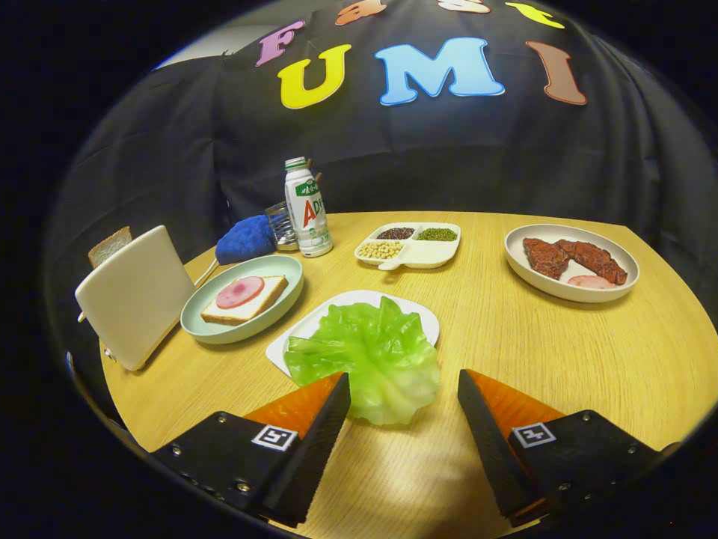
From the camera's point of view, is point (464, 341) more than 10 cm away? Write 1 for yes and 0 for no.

1

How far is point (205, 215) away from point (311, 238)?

93.9 cm

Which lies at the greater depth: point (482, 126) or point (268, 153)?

point (268, 153)

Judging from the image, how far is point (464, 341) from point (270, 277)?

28.8 cm

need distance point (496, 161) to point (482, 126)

12.0 cm

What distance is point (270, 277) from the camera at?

36.0 cm

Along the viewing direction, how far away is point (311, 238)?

44.5 cm

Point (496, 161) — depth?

52.3 cm

